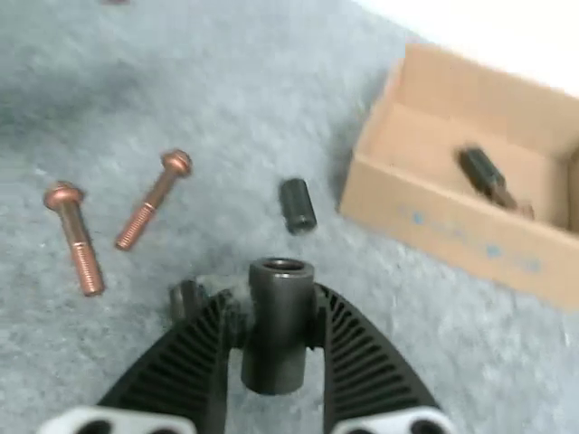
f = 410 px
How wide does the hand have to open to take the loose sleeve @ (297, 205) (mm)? That'd be about 18 millimeters.
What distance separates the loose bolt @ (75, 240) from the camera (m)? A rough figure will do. 0.22 meters, roughly.
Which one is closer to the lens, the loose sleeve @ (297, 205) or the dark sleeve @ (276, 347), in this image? the dark sleeve
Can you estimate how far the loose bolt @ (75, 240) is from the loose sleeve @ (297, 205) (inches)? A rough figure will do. I get 5 inches.
